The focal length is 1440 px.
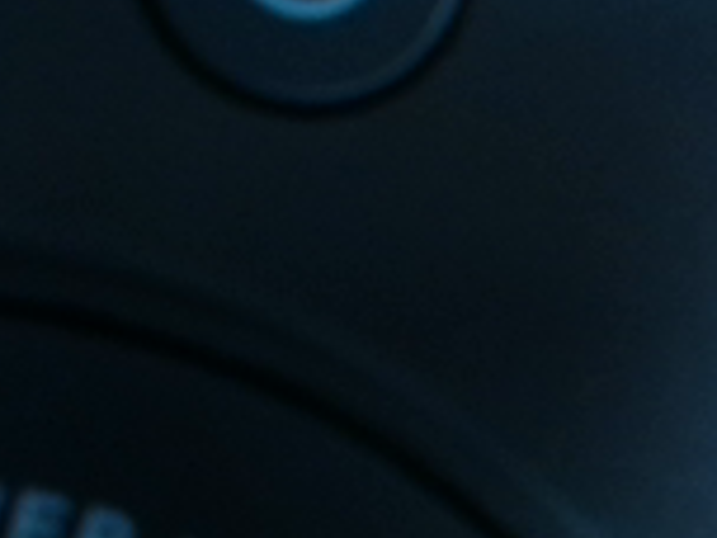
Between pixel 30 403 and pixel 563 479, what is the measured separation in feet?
0.06

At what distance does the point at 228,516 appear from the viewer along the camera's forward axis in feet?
0.16

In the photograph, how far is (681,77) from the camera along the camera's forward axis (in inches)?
2.13

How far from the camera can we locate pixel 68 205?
51 millimetres

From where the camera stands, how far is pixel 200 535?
0.163 feet

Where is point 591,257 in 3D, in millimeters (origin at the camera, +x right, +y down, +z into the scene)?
(9, 0, 53)

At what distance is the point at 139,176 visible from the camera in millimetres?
51

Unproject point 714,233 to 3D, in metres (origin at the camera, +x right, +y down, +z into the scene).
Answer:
(0.013, -0.001, 0.054)

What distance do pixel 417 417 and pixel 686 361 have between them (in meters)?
0.01

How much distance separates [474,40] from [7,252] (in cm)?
1.8

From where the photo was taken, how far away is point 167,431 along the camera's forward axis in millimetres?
50

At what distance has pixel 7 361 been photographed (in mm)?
50

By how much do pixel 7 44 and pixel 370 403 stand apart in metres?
0.02

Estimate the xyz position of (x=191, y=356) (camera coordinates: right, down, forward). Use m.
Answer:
(-0.006, 0.003, 0.051)

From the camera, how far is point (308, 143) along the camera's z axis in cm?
5.2

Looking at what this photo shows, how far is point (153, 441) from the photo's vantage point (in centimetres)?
5.0
